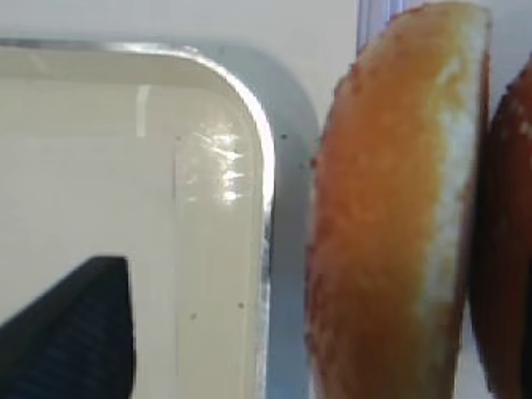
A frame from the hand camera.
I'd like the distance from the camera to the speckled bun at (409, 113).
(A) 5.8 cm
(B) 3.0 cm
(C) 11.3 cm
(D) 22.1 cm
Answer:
(C)
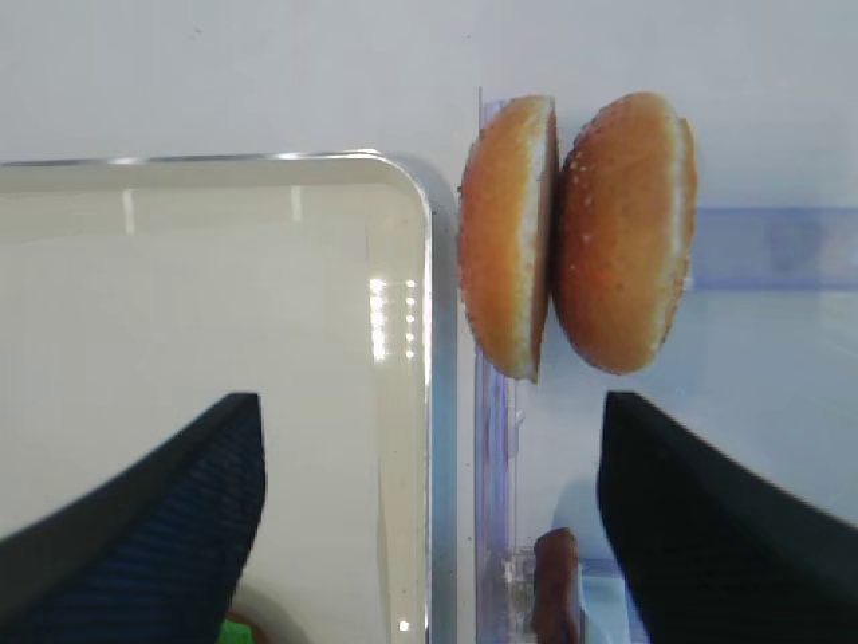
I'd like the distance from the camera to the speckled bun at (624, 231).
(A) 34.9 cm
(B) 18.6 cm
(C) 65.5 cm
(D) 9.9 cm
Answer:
(B)
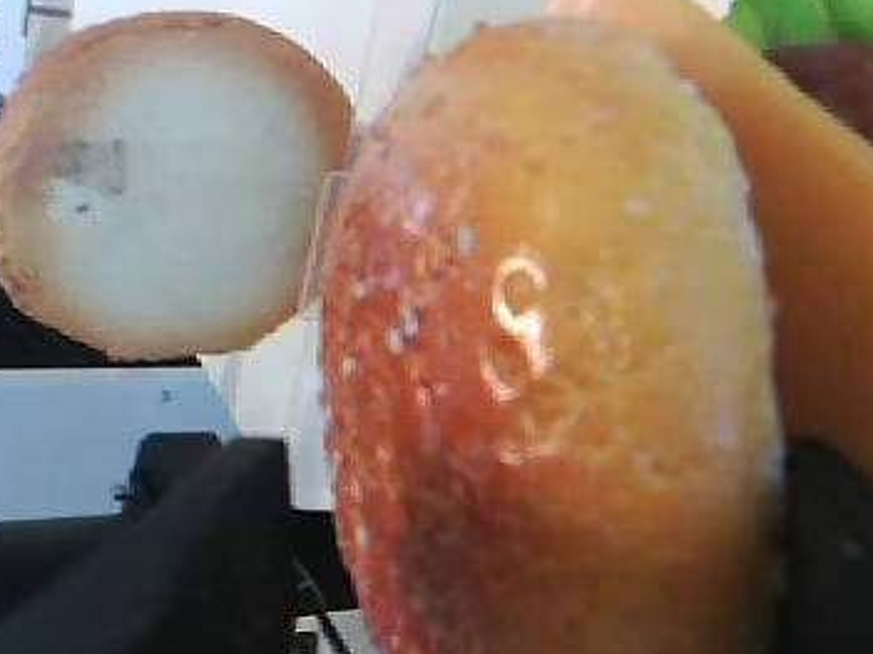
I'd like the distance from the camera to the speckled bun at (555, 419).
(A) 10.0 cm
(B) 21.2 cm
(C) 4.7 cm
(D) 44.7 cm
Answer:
(A)
